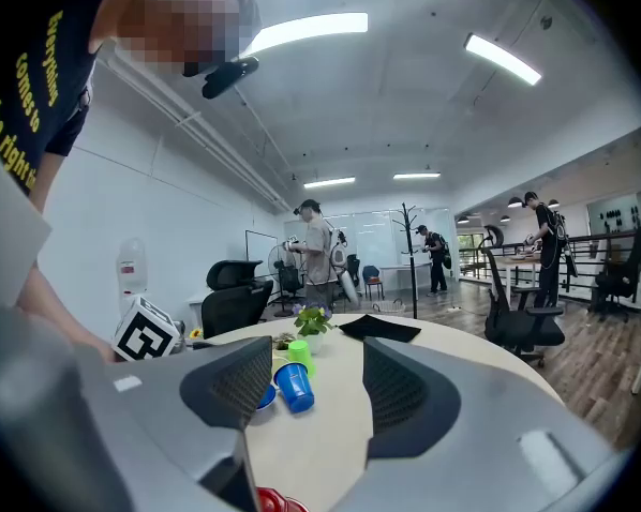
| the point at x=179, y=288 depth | 1.53 meters |
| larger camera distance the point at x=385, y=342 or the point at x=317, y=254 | the point at x=317, y=254 |
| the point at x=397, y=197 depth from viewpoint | 4.46 meters |
